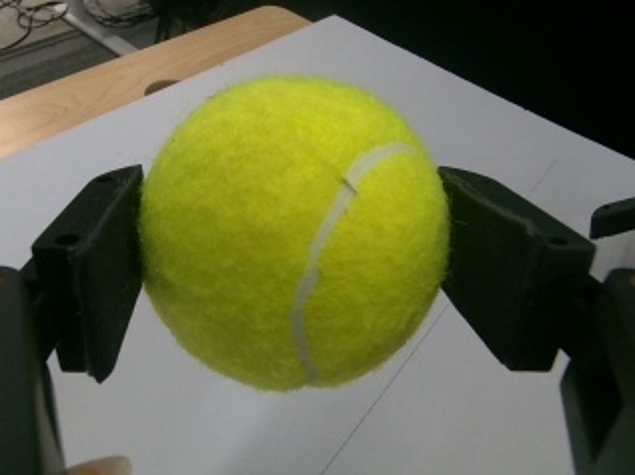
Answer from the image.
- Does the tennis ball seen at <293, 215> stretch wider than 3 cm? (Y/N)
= Y
